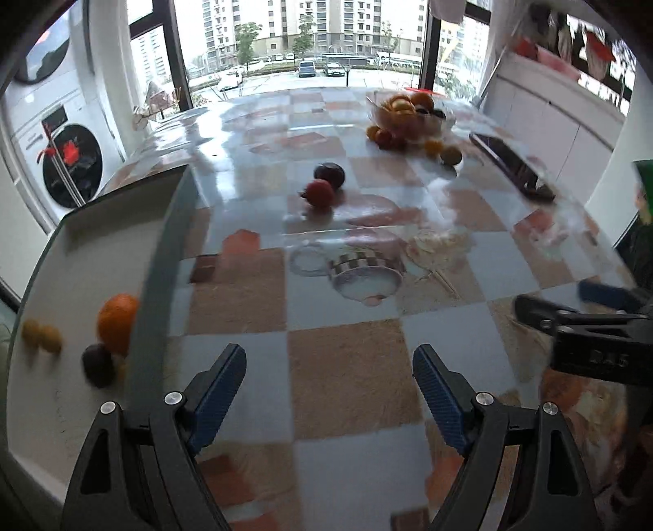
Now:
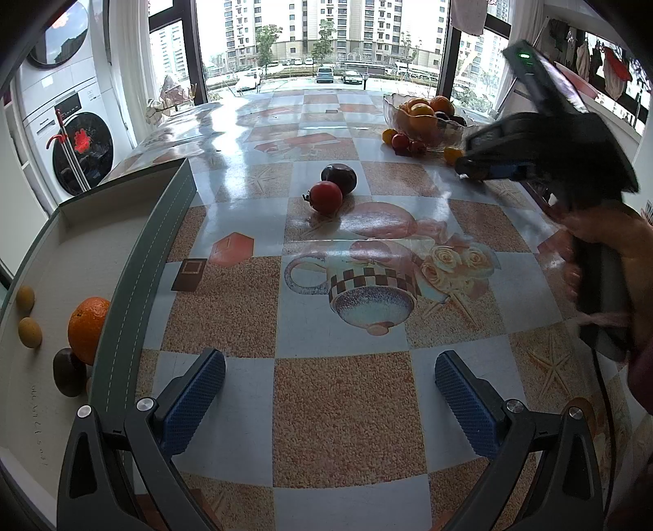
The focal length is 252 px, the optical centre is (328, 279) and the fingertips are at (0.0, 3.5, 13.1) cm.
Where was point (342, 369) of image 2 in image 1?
[344, 335]
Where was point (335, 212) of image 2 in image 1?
[328, 206]
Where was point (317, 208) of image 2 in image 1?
[312, 203]
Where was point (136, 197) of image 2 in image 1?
[138, 205]
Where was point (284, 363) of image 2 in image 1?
[295, 334]
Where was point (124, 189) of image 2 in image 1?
[128, 197]
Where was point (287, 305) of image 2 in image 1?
[294, 286]
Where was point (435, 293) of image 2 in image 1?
[419, 270]
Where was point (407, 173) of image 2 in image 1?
[391, 166]
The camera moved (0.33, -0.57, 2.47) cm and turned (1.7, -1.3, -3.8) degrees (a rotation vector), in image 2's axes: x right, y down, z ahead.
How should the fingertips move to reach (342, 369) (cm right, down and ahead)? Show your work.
Same point in image 1: (344, 335)
Lens distortion: too large to triangulate
Depth ≈ 11.1 cm
Right of the camera = (x − centre x) × depth ÷ focal length = (342 − 328) × 11.1 ÷ 252 = 0.6 cm
Down from the camera = (y − centre y) × depth ÷ focal length = (369 − 279) × 11.1 ÷ 252 = 4.0 cm
Offset = (right, down, depth) − fingertips = (0.6, 4.0, 11.1) − (0.0, 3.5, 13.1) = (0.6, 0.5, -2.0) cm
Between the fingers? yes
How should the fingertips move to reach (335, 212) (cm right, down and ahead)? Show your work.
Same point in image 1: (328, 206)
Lens distortion: small
With the camera's turn undone = (328, 206) rotated by (-1.7, 1.3, 3.8) degrees = (338, 214)
Parallax in x = 338 − 335 = 3 px, too small to triangulate
Depth ≈ 17.7 cm
Right of the camera = (x − centre x) × depth ÷ focal length = (335 − 328) × 17.7 ÷ 252 = 0.5 cm
Down from the camera = (y − centre y) × depth ÷ focal length = (212 − 279) × 17.7 ÷ 252 = -4.7 cm
Offset = (right, down, depth) − fingertips = (0.5, -4.7, 17.7) − (0.0, 3.5, 13.1) = (0.5, -8.2, 4.6) cm
Between the fingers? no
